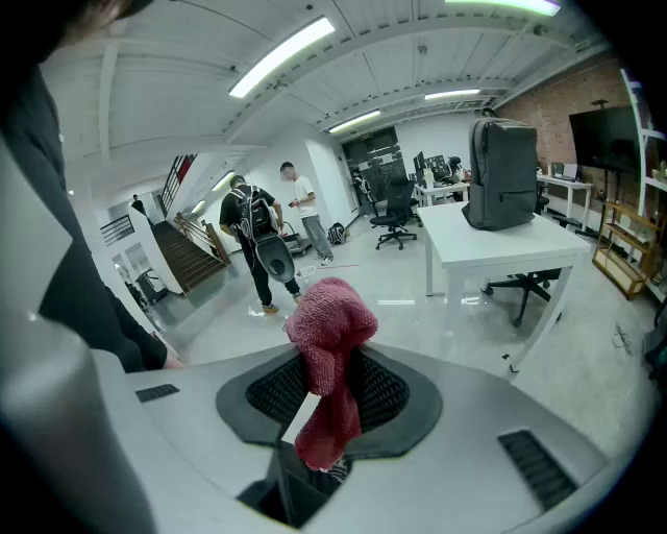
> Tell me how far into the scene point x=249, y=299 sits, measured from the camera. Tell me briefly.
The distance between the lens and point x=249, y=299 is 7.7 feet.
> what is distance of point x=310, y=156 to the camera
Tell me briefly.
Point x=310, y=156 has a depth from the camera of 10.0 feet.
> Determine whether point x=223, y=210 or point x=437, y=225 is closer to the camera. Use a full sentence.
In the depth comparison of point x=223, y=210 and point x=437, y=225, the closer one is point x=437, y=225.
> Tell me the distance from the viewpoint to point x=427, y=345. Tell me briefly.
Measured from the camera, point x=427, y=345 is 3.0 feet away.
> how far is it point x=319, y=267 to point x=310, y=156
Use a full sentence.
The segment joining point x=319, y=267 and point x=310, y=156 has a length of 8.1 feet.
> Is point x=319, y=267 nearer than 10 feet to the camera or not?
yep
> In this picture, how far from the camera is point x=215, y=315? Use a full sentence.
The distance between the camera and point x=215, y=315 comes out to 7.3 feet.
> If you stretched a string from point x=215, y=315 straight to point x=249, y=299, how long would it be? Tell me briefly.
Going straight from point x=215, y=315 to point x=249, y=299 covers 2.3 feet.
